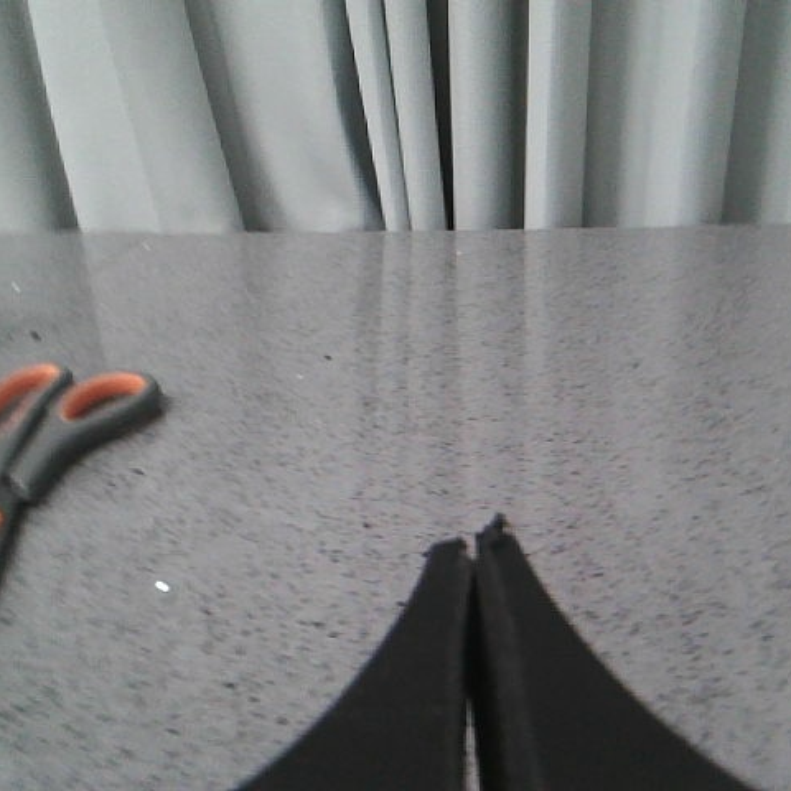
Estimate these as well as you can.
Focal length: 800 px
- What is the Euclidean distance from the gripper fingertips to the scissors at (15, 437)?
- 27.0 cm
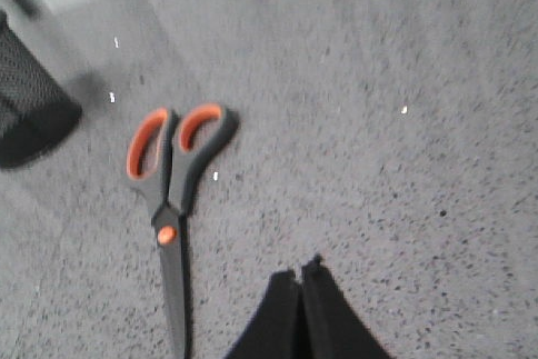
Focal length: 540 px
- What is the Euclidean distance from the gripper fingertips to the scissors?
- 23.8 cm
